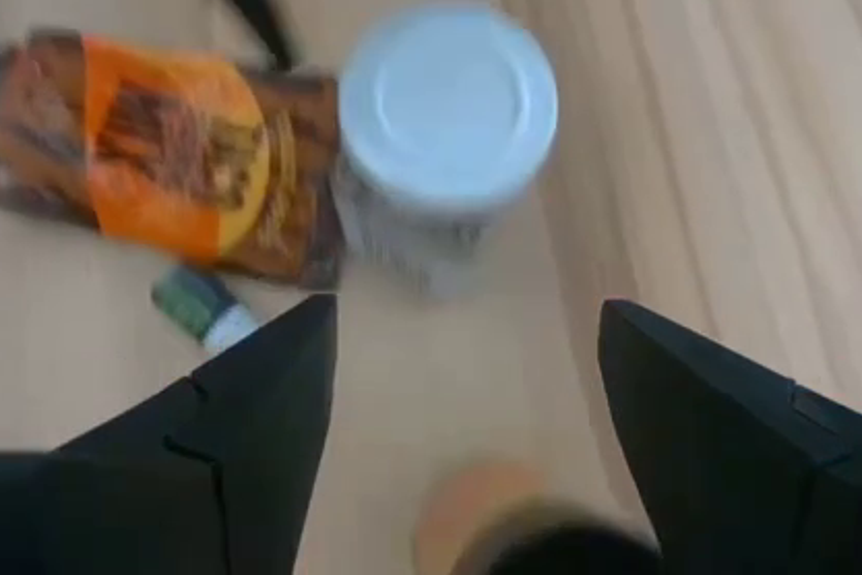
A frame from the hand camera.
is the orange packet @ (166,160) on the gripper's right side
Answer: no
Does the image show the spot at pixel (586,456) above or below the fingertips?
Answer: below
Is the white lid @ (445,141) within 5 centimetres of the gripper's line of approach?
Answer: yes
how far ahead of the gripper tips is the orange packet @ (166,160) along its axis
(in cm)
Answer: 12.5
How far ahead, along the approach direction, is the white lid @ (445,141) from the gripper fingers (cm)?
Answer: 3.4
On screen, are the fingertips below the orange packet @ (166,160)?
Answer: yes
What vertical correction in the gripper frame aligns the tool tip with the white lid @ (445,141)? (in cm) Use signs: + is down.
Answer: -2.1
